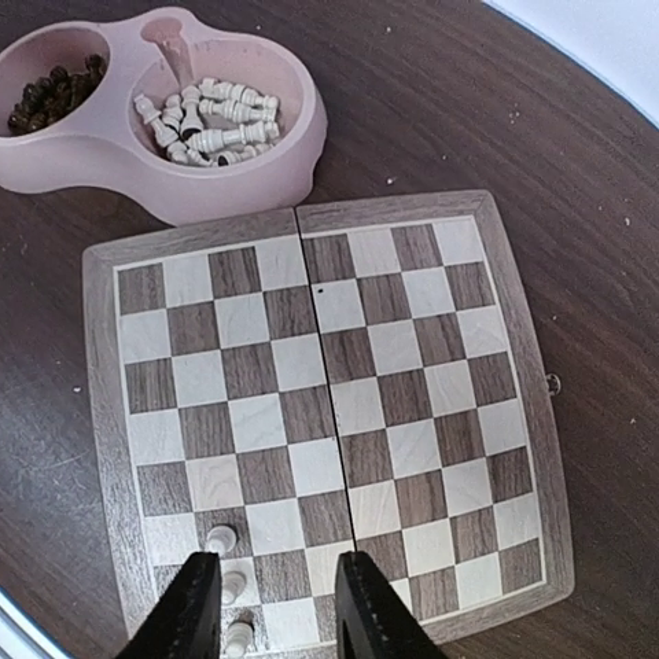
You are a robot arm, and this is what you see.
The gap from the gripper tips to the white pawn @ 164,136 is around 12 inches.
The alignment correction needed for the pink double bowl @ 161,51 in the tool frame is 3 inches left and 6 inches up.
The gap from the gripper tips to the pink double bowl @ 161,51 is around 14 inches.
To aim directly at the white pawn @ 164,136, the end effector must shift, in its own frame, up.
